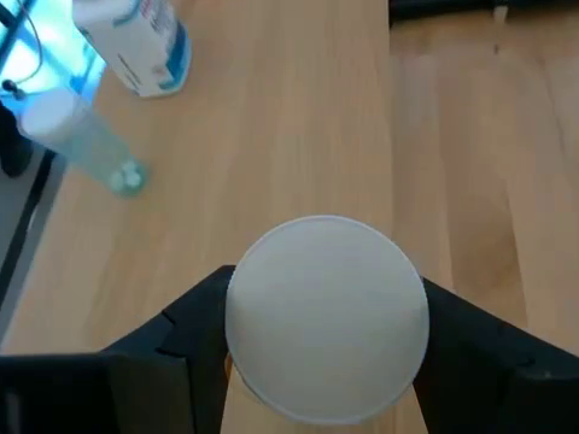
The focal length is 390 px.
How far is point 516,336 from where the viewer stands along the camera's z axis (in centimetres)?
6.5

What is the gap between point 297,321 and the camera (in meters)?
0.086

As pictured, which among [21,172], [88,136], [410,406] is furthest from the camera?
[21,172]

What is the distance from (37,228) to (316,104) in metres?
1.732

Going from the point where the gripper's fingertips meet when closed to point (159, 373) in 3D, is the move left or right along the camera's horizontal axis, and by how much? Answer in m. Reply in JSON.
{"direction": "left", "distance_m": 0.025}

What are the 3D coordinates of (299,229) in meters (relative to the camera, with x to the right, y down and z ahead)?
(0.002, 0.003, 0.091)

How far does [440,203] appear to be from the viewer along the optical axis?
327 mm

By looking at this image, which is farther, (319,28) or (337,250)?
(319,28)

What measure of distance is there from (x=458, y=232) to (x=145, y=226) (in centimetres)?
23.8

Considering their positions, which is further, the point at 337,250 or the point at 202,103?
the point at 202,103

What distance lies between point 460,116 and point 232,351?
348mm

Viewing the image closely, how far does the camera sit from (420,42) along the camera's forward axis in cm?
40.4

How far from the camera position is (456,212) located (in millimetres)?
320

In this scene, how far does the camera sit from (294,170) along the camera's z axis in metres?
0.200

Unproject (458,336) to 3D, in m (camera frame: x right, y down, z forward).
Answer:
(0.029, 0.021, 0.067)

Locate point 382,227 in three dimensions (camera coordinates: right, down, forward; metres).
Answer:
(0.042, 0.005, 0.175)

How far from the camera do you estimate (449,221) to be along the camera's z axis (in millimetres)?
319

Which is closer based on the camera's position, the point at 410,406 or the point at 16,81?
the point at 410,406

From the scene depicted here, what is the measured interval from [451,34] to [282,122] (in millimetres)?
284

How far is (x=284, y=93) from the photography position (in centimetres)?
22.4

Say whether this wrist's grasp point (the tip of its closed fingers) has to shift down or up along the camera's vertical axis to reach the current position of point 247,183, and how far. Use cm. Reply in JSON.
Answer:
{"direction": "up", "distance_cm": 3.7}

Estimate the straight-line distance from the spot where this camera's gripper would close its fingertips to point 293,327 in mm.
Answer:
26

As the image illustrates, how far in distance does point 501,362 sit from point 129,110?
0.253 m

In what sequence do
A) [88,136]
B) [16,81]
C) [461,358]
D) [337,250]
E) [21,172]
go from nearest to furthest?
[461,358], [337,250], [88,136], [21,172], [16,81]

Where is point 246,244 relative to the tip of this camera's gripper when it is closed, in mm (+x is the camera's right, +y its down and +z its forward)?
(-30, -7, 80)

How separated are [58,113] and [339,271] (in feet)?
0.510

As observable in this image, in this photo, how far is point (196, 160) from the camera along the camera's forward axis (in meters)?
0.219
